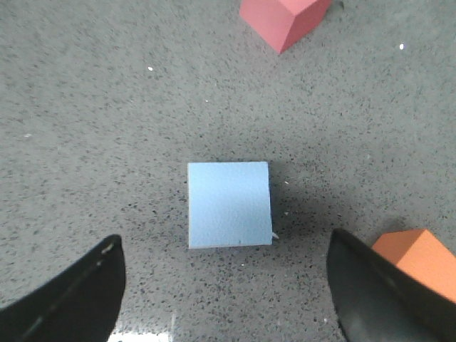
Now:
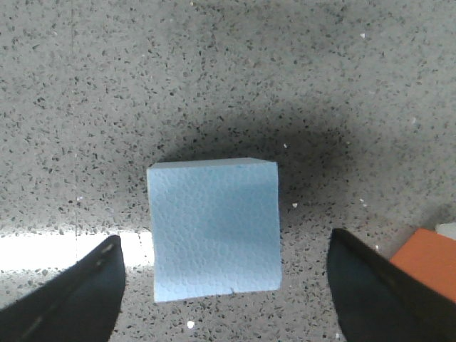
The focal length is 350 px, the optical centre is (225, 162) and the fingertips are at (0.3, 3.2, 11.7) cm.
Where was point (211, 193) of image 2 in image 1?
[226, 179]
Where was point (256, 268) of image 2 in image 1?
[255, 228]
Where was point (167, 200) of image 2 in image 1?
[199, 182]
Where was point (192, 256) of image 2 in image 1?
[214, 217]
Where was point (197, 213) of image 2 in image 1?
[217, 190]
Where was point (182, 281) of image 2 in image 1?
[207, 233]
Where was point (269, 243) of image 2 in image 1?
[263, 212]
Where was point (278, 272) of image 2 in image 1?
[270, 232]
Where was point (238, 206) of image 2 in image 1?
[242, 187]
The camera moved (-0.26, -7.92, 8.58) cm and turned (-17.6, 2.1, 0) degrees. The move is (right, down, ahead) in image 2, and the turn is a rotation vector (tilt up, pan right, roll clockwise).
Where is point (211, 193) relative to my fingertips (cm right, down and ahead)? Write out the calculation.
Match in image 1: (226, 179)
Lens distortion: small
Without the rotation = (226, 179) rotated by (17.6, -2.1, 0) degrees = (213, 69)
Parallax in y = 69 - 193 = -124 px
Pixels from centre = 69 - 162 = -93 px
Depth = (focal length * move down - pixels from centre * move ahead) / parallax = (350 * (-7.92) - (-93) * 8.58) / (-124) = (-2772 - (-797.94)) / (-124) = -1974.06 / (-124) = 15.9 cm
Right of the camera = (x - centre x) * depth / focal length = (211 - 225) * 15.9 / 350 = -0.6 cm
Down from the camera = (y - centre y) * depth / focal length = (193 - 162) * 15.9 / 350 = 1.4 cm
From the fingertips = (right, down, depth) - fingertips = (-0.6, 1.4, 15.9) - (0.3, 3.2, 11.7) = (-0.9, -1.8, 4.2) cm
Would closing now pinch that exact spot? no
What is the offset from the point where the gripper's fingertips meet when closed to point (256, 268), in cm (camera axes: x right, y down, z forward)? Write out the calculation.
Match in image 1: (255, 228)
Lens distortion: small
Without the rotation = (255, 228) rotated by (17.6, -2.1, 0) degrees = (242, 119)
Parallax in y = 119 - 268 = -149 px
Pixels from centre = 119 - 162 = -43 px
Depth = (focal length * move down - pixels from centre * move ahead) / parallax = (350 * (-7.92) - (-43) * 8.58) / (-149) = (-2772 - (-368.94)) / (-149) = -2403.06 / (-149) = 16.1 cm
Right of the camera = (x - centre x) * depth / focal length = (256 - 225) * 16.1 / 350 = 1.4 cm
Down from the camera = (y - centre y) * depth / focal length = (268 - 162) * 16.1 / 350 = 4.9 cm
From the fingertips = (right, down, depth) - fingertips = (1.4, 4.9, 16.1) - (0.3, 3.2, 11.7) = (1.1, 1.7, 4.4) cm
Would closing now pinch that exact spot? no
